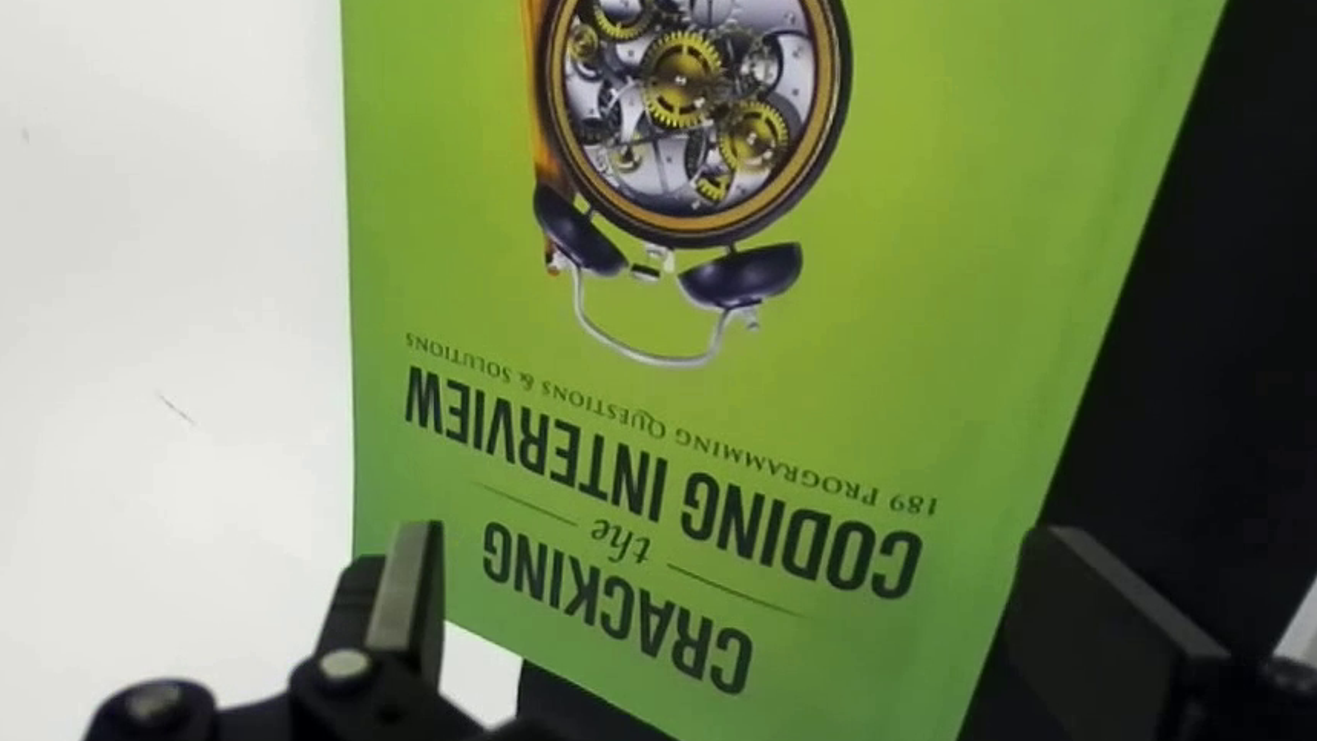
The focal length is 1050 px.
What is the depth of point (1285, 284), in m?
0.21
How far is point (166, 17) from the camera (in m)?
0.33
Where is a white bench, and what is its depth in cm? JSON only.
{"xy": [86, 342], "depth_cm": 42.0}
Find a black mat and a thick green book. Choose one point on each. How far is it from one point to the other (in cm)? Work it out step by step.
Black mat: at (1224, 264), depth ~ 21.7 cm
Thick green book: at (778, 295), depth ~ 21.5 cm
Difference in the image plane ~ 9.3 cm
Depth difference = 21.7 - 21.5 = 0.2 cm
Total distance = sqrt(difference in the image plane**2 + depth difference**2) = sqrt(9.3**2 + 0.2**2) = 9.3 cm
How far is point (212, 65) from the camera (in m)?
0.33
